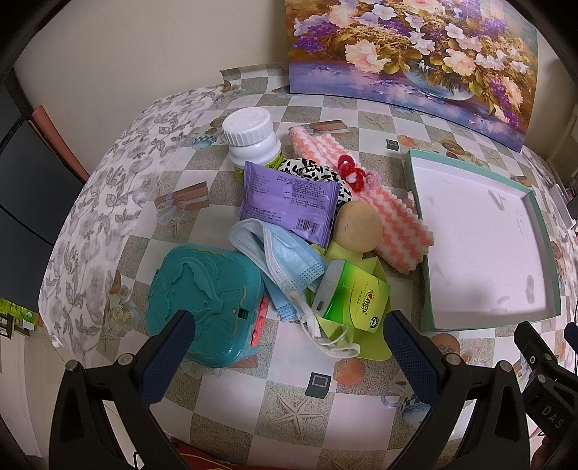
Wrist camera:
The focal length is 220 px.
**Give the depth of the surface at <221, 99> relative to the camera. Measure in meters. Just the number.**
0.414

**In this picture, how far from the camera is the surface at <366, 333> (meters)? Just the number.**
0.182

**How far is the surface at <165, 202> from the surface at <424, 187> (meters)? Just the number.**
0.371

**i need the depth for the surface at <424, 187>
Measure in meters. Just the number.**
0.252

